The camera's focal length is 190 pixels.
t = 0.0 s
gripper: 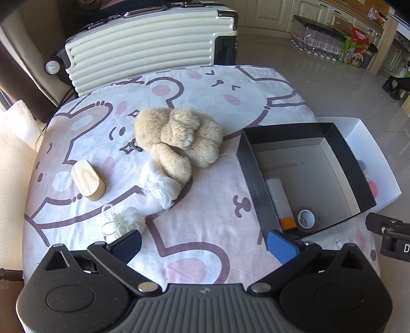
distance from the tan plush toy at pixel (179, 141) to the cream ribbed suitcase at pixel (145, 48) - 0.33 m.
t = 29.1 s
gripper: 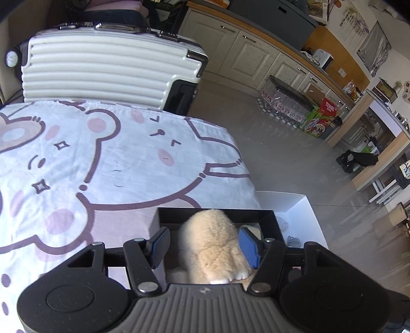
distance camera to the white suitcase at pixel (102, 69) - 0.33 m.
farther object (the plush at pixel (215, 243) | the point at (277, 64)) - The point at (277, 64).
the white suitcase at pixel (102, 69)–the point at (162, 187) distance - 0.31 m.
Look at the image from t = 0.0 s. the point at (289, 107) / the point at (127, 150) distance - 0.38 m.
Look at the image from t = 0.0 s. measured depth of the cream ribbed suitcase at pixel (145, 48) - 0.38 m.
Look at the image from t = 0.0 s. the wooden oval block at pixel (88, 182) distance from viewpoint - 0.29 m.
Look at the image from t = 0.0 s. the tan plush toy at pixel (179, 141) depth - 0.28 m.
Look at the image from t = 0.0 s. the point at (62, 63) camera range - 0.33 m.
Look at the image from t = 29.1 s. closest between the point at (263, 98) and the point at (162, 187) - The point at (162, 187).
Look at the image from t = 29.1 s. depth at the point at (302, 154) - 1.13 m.
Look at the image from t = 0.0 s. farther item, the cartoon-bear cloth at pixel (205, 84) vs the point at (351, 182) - The cartoon-bear cloth at pixel (205, 84).
